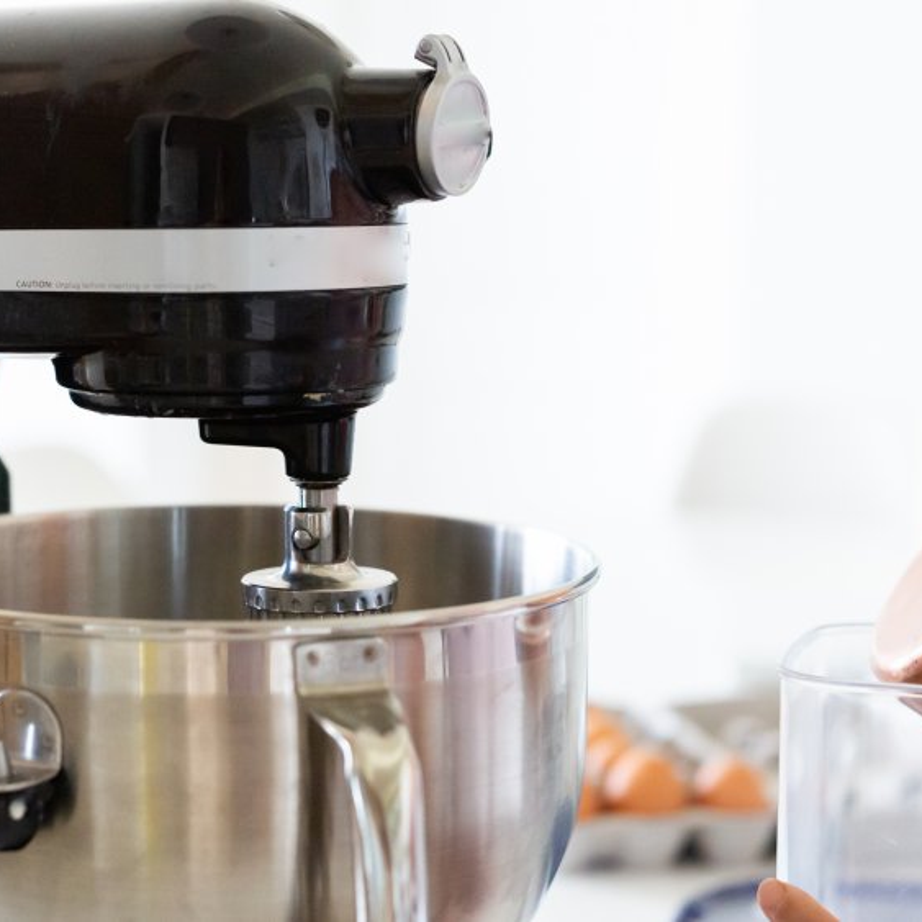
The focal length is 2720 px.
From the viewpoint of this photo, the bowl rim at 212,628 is 0.84 metres away.
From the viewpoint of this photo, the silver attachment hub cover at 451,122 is 0.92 metres away.
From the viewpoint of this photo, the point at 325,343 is 0.94 metres away.
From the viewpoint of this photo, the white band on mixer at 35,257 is 0.94 metres away.
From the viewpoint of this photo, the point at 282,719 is 0.85 metres away.
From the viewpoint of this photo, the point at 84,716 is 0.86 metres away.
